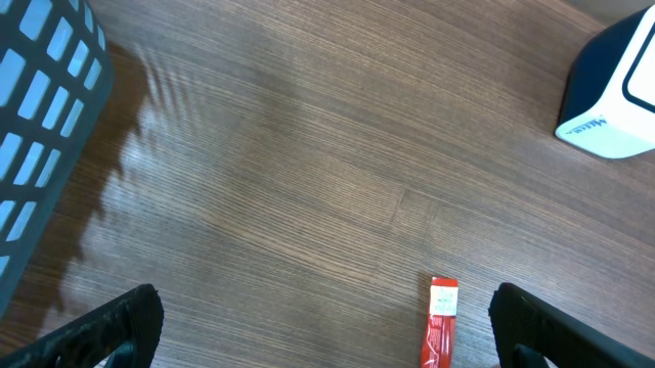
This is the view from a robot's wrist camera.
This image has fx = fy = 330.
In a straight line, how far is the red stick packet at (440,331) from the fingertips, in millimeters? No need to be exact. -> 255
